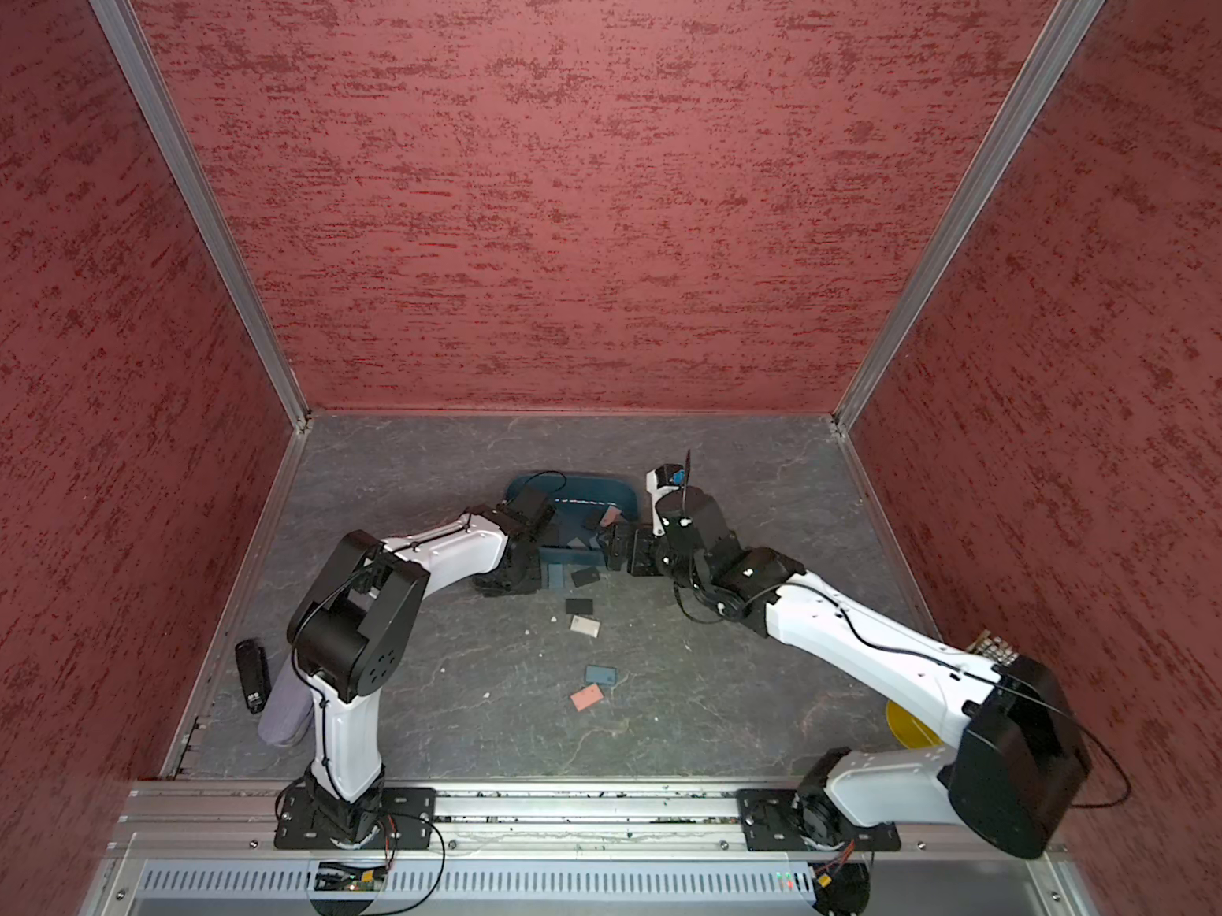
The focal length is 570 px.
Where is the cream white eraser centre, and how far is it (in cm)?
(583, 624), 92.7 cm
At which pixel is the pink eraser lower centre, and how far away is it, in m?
(591, 695), 0.854 m
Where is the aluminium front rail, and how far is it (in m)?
(477, 823), 0.768 m
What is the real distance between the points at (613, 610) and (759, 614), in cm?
40.4
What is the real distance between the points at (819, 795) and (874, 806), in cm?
6.9
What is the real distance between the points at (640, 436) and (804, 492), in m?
0.336
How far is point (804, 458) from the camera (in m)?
1.167
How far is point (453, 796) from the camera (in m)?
0.783
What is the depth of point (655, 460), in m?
1.160
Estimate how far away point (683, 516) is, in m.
0.622
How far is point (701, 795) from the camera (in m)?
0.789
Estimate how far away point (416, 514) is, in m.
1.083
